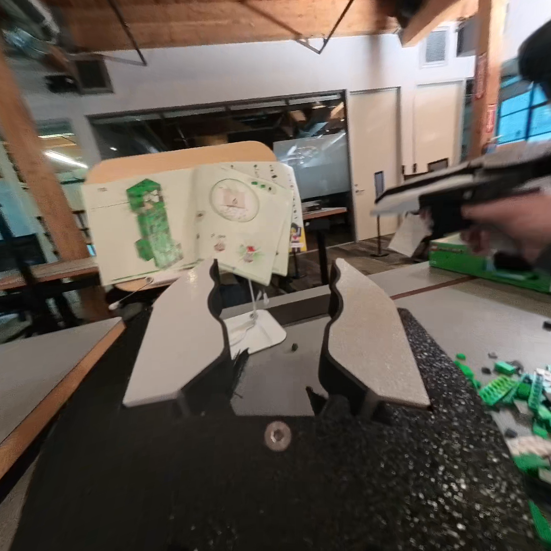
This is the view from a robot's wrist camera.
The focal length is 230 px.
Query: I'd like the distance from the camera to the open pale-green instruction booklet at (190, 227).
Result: ~0.41m
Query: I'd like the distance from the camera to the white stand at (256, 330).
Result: ~0.49m
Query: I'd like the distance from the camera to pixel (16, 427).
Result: ~0.28m
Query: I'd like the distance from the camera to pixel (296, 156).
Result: ~3.76m
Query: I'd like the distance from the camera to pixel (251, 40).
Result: ~3.10m
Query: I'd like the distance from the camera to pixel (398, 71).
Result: ~3.69m
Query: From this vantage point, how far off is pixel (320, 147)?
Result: ~3.81m
